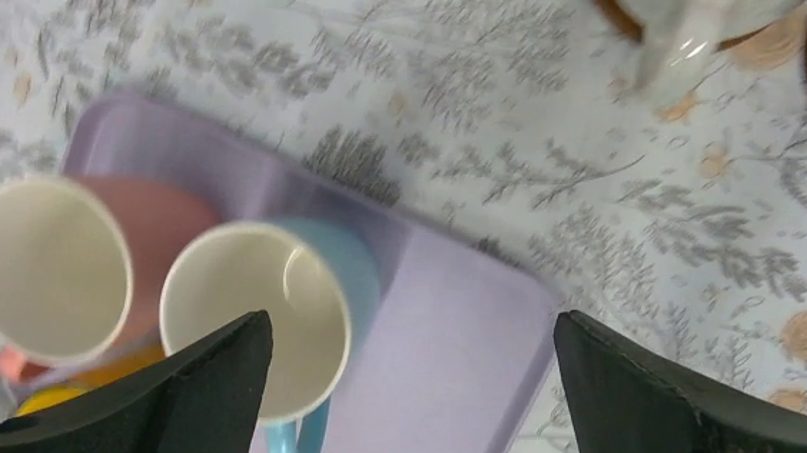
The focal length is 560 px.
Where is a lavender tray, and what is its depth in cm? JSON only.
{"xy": [431, 402], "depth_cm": 32.5}
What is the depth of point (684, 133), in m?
0.29
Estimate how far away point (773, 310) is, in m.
0.29
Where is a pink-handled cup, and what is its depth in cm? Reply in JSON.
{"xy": [69, 253], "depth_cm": 27.7}
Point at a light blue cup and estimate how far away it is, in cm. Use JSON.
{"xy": [304, 270], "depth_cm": 32.4}
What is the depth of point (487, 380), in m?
0.32
